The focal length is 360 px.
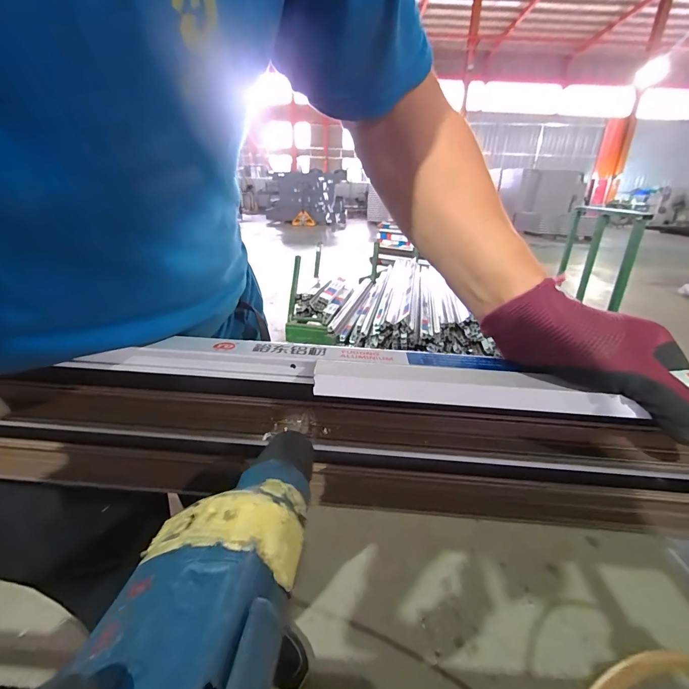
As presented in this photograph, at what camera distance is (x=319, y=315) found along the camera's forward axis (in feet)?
7.517

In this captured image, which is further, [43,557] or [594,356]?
[43,557]

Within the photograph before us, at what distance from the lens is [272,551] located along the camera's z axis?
0.165 metres

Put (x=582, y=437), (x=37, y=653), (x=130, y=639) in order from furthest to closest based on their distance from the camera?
(x=37, y=653)
(x=582, y=437)
(x=130, y=639)

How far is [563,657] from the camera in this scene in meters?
0.967

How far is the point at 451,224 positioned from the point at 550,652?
49.10 inches

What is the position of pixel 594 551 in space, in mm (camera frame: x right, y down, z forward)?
(851, 706, 1232)

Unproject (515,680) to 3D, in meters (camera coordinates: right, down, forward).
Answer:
(0.432, 0.845, 0.910)

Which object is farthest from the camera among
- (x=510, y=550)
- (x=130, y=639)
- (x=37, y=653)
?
(x=510, y=550)

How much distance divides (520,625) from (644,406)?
1.131m

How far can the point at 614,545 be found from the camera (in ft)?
4.030

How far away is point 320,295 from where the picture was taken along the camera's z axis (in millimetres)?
2395

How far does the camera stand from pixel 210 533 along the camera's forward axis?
0.164 meters

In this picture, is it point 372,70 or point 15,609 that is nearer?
point 372,70

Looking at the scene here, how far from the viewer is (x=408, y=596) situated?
1.105 m

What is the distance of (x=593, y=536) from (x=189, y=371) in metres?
1.518

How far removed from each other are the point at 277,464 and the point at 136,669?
0.353 feet

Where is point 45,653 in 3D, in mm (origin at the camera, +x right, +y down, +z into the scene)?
(-770, 795, 930)

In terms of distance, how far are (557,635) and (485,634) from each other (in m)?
0.210

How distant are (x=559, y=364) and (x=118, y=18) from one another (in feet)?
0.997

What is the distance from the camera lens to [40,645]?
0.935m

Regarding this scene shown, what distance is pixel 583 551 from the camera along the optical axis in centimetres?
122.0

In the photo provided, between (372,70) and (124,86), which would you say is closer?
(124,86)
